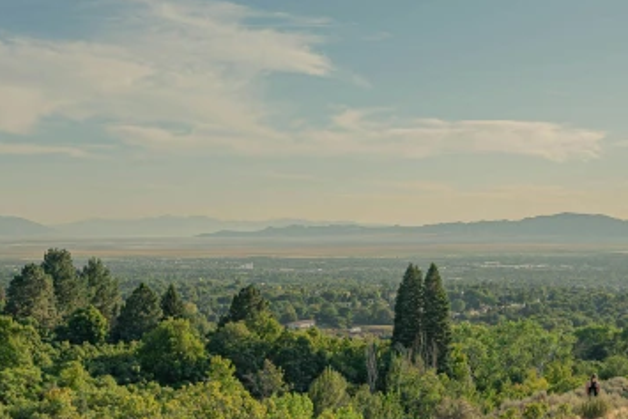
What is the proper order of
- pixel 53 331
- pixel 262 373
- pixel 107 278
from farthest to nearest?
pixel 107 278
pixel 53 331
pixel 262 373

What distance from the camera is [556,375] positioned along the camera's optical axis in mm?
44501

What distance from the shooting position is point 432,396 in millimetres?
43333

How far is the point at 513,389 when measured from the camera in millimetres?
39577

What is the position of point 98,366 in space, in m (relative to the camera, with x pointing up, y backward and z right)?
(-12.56, -53.20, -16.99)

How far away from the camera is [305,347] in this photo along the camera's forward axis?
179 feet

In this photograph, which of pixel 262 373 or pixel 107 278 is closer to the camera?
pixel 262 373

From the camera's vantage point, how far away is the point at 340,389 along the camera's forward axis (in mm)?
44739

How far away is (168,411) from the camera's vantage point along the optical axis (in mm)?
25185

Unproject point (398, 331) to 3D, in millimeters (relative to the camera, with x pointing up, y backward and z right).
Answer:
(-10087, -54694, 6940)

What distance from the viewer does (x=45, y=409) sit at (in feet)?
122

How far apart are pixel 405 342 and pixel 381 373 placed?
342 centimetres

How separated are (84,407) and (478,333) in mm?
37739

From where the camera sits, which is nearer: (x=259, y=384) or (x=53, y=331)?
(x=259, y=384)

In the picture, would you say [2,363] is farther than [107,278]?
No

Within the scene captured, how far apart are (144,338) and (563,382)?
3484 centimetres

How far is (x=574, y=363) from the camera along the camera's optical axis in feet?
178

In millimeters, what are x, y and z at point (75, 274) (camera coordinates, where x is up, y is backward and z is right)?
(-7576, -76287, -26797)

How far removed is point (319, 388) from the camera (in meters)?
45.4

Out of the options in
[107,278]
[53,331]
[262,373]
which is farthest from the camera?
[107,278]

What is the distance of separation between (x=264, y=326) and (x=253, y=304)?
12.3ft

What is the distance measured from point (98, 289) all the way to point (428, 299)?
40536 mm

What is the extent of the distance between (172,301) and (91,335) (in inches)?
326
